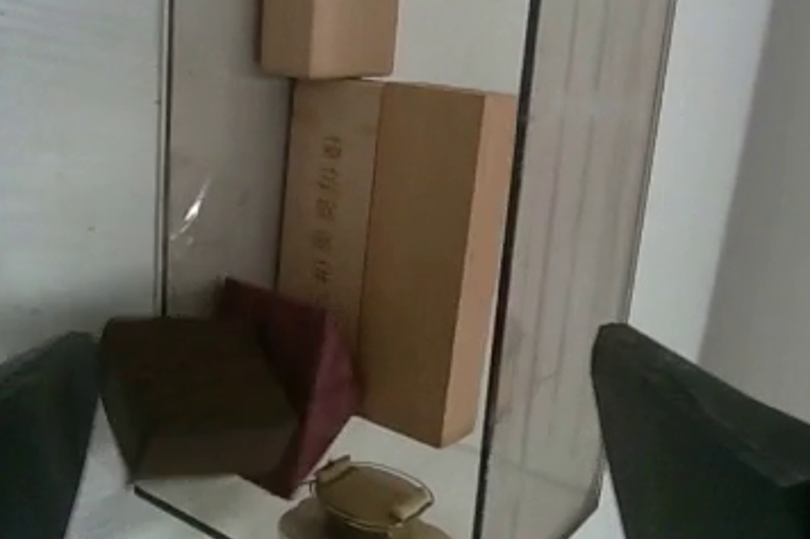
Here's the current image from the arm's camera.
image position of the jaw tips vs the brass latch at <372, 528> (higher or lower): higher
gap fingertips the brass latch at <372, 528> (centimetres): 5.7
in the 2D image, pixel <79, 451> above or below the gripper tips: below
